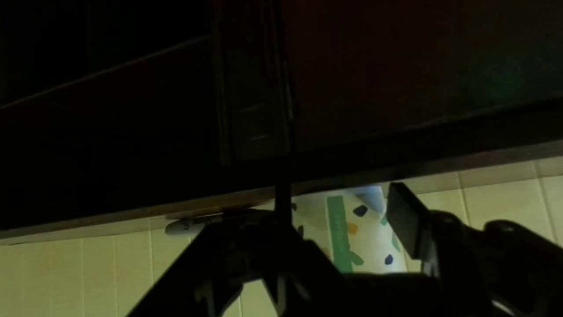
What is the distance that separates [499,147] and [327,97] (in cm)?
8.7

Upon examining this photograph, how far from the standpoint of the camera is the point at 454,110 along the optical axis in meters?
0.156

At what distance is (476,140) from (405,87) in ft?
0.139

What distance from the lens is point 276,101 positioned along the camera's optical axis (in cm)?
19.6

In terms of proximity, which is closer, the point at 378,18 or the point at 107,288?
the point at 378,18

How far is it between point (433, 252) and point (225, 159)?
13.4 cm

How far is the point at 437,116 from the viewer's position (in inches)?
6.25

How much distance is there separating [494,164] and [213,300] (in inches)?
5.35

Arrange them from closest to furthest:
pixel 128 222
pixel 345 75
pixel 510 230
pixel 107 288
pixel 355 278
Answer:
pixel 355 278
pixel 510 230
pixel 345 75
pixel 128 222
pixel 107 288

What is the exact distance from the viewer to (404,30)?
170 millimetres

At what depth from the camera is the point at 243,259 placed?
0.379 ft

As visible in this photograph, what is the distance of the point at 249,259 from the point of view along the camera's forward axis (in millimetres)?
117

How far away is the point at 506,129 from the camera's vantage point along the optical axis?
0.147m

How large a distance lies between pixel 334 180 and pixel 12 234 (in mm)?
255

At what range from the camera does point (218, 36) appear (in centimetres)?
21.8

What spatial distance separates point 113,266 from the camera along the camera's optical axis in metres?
0.571

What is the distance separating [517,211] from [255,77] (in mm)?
338

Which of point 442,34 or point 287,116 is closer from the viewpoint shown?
point 442,34

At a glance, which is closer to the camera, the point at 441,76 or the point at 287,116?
the point at 441,76

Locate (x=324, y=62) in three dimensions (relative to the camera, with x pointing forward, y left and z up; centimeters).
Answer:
(18.7, -2.4, 5.7)

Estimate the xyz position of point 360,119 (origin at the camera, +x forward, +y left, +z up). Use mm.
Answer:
(174, -42, 22)

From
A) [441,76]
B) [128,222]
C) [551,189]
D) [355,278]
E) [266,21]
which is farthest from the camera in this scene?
[551,189]

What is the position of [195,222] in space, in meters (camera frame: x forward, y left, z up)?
(0.304, 0.083, -0.058)
